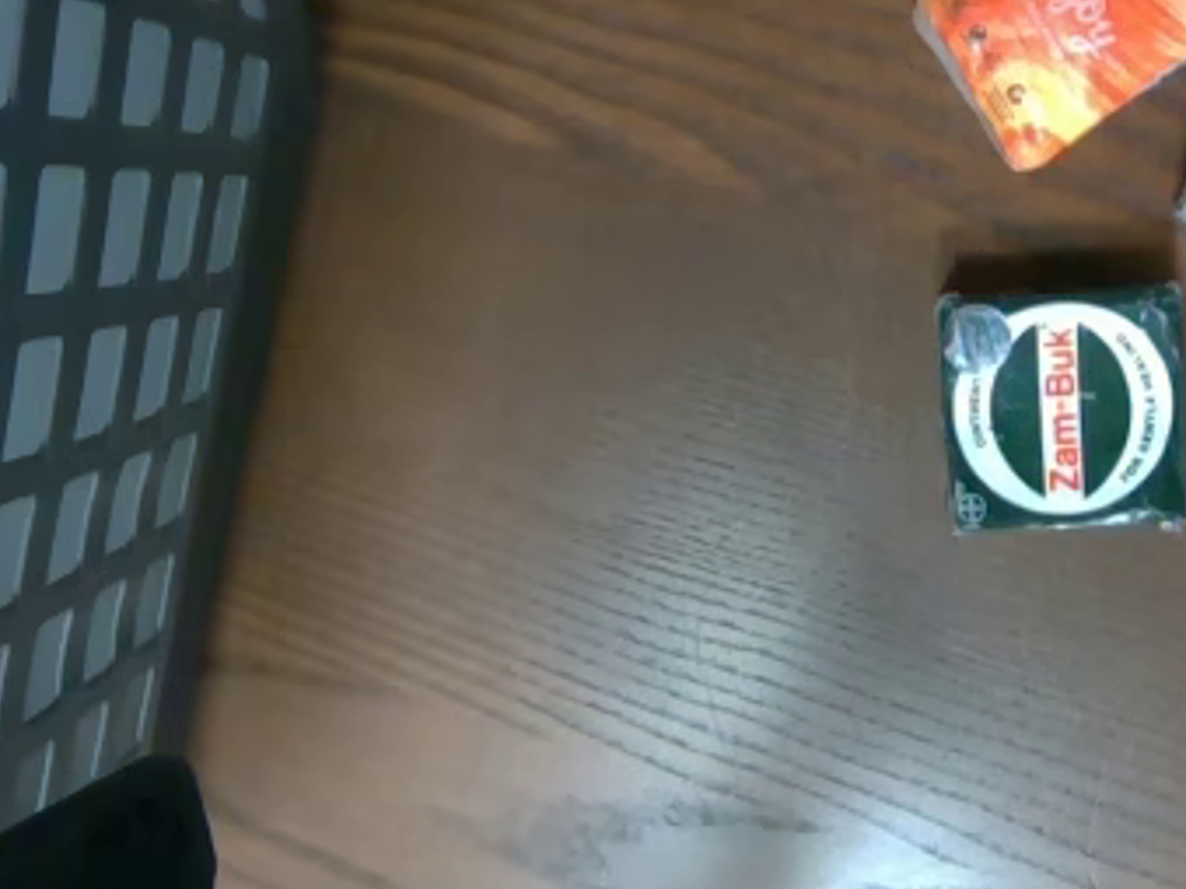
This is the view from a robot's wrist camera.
> If the robot grabbed at the view's centre and missed the green Zam-Buk box at (1065, 365), on which side of the green Zam-Buk box at (1065, 365) did that attempt land, left or right?
a. right
b. left
b.
> Scanning sideways across the image, starting from which edge, left or right, would the green Zam-Buk box at (1065, 365) turn up later?
a. left
b. right
a.
